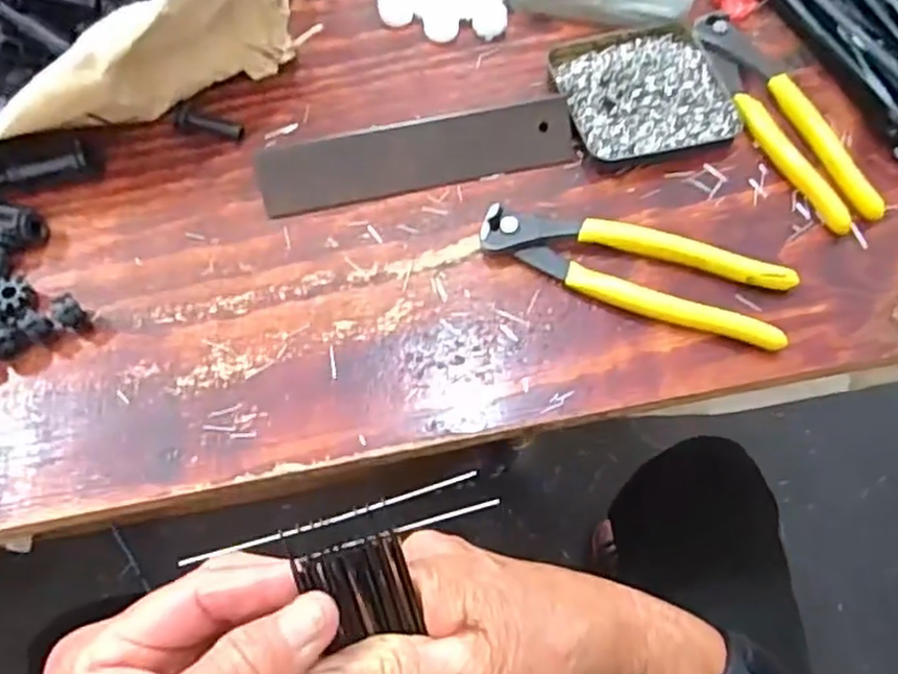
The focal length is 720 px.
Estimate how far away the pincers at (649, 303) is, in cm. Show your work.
Edges: (486, 211), (787, 291)
True size across the line of sight ≈ 16.6 cm
Size in the image = √((787 − 486)² + (291 − 211)²) = 311 px
Depth = focal length × true size / size in the image = 720 × 16.6 / 311 = 38.4 cm
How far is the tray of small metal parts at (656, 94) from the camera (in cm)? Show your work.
Edges: (570, 123), (729, 87)
True size across the line of sight ≈ 9.8 cm
Size in the image = √((729 − 570)² + (123 − 87)²) = 163 px
Depth = focal length × true size / size in the image = 720 × 9.8 / 163 = 43.3 cm
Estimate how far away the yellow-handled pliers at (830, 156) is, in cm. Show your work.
Edges: (699, 18), (856, 230)
True size across the line of sight ≈ 15.4 cm
Size in the image = √((856 − 699)² + (230 − 18)²) = 264 px
Depth = focal length × true size / size in the image = 720 × 15.4 / 264 = 42.0 cm
